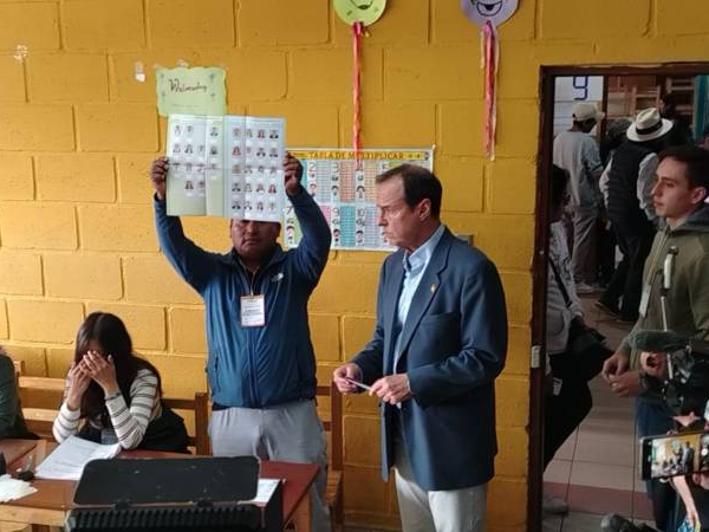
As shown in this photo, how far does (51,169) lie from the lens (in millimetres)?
3283

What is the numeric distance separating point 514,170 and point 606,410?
90.6 inches

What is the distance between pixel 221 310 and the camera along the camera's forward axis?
2625 millimetres

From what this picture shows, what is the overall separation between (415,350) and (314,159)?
3.28 ft

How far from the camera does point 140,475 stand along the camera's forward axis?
4.11 ft

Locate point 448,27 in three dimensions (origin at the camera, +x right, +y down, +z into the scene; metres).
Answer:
(0.32, -0.83, 2.85)

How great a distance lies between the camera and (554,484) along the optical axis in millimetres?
3727

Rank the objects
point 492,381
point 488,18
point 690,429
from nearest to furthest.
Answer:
point 690,429
point 492,381
point 488,18

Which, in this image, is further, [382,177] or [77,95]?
[77,95]

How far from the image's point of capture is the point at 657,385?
2.24 m

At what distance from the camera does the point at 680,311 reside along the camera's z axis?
2671 mm

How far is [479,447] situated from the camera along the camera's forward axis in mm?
2360

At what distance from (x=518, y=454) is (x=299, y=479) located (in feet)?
3.83

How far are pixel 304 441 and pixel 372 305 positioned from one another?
67 cm

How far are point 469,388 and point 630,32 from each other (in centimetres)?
132

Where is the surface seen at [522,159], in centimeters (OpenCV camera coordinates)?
(59, -37, 287)

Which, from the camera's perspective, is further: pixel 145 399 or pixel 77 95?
pixel 77 95

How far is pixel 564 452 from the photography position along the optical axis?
161 inches

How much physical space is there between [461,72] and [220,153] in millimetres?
929

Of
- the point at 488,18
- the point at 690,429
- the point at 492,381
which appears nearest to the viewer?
the point at 690,429

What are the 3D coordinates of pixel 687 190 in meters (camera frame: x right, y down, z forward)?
(1.06, -0.24, 2.65)

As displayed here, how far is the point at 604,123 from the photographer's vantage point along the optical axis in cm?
784

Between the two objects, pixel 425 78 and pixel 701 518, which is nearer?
pixel 701 518
